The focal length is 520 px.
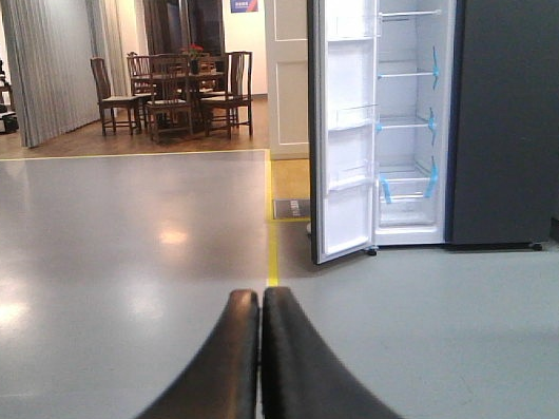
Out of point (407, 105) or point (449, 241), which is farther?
point (407, 105)

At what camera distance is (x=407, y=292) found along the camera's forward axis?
2.183m

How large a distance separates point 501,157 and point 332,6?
1.058m

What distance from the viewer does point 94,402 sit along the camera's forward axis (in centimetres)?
157.1

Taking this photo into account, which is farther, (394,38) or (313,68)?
(394,38)

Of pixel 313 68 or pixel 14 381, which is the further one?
pixel 313 68

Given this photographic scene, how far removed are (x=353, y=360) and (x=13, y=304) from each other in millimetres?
1460

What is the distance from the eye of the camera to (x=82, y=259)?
268.5 cm

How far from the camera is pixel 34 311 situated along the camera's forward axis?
2.149 metres

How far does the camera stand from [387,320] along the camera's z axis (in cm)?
196.8

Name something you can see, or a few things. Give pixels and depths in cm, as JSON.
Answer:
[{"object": "door", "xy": [345, 126], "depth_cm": 220.6}, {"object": "fridge", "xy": [508, 103], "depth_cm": 239.1}]

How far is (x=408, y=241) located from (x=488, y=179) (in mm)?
471

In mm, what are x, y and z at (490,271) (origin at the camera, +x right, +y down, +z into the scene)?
(924, 271, 2349)

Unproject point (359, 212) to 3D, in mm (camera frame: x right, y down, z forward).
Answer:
(375, 14, 2477)

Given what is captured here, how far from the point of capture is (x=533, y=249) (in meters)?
2.561

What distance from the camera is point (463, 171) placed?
2476 millimetres

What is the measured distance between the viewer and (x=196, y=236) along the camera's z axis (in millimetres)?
2920

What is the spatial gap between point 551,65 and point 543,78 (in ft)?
0.196
